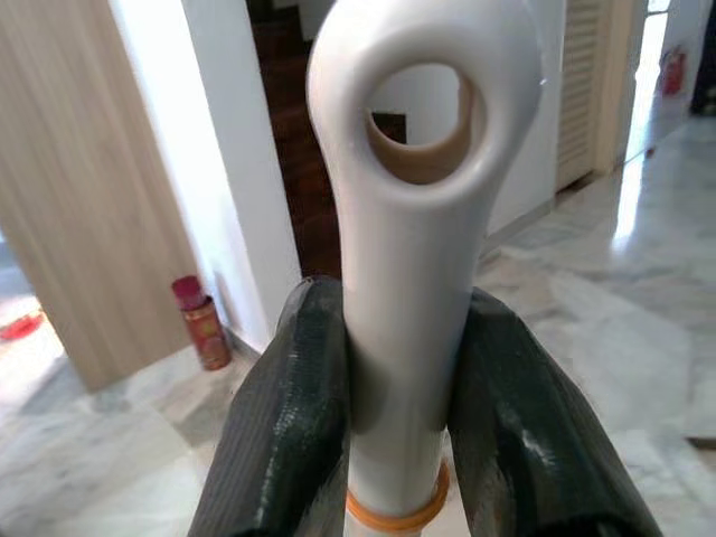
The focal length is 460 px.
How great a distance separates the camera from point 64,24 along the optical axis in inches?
43.69

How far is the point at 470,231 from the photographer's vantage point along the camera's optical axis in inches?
2.60

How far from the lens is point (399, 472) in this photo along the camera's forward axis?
3.48 inches

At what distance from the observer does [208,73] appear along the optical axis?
0.978m

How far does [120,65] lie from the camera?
1.209 meters

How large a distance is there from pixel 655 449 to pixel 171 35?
139.9cm

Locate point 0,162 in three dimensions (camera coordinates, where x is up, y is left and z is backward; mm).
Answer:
(254, 891, -1118)

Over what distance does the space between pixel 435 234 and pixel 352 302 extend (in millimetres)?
18

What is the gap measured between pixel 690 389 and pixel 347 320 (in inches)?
54.51

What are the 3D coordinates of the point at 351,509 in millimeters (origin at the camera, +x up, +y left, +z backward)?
(-51, 2, -95)

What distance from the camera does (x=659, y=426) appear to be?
1060mm

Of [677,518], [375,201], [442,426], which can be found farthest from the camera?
[677,518]

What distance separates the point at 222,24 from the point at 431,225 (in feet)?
3.578

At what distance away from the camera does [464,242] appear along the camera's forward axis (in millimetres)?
67

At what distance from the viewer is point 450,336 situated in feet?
0.230

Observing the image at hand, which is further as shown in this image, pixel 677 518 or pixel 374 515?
pixel 677 518

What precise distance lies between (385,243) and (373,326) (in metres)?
0.014

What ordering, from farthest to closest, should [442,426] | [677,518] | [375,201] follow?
1. [677,518]
2. [442,426]
3. [375,201]

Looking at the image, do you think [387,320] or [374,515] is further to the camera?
[374,515]

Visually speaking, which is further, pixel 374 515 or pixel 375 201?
pixel 374 515

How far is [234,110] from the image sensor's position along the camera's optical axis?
1030 millimetres

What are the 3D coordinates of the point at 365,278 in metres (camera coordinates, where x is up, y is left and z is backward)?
(-0.002, 0.000, -0.069)
